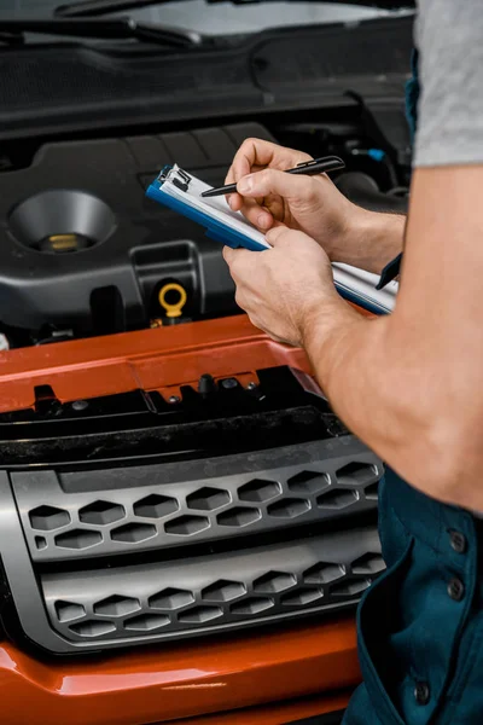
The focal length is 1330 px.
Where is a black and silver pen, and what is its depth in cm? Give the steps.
Pixel: (297, 169)
Edges: (202, 195), (342, 161)
Span in the image = √((342 - 202)² + (195 - 161)²) = 144 px
Real span ≈ 15.1 cm
Distance = focal length × real span / span in the image = 1330 × 15.1 / 144 = 139.5 cm
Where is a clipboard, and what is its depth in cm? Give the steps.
Pixel: (252, 239)
Edges: (153, 181), (393, 305)
Span in the image = √((393 - 153)² + (305 - 181)²) = 270 px
Real span ≈ 27.9 cm
Distance = focal length × real span / span in the image = 1330 × 27.9 / 270 = 137.4 cm
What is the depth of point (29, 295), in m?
1.642
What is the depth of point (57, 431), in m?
1.437
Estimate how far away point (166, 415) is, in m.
1.466
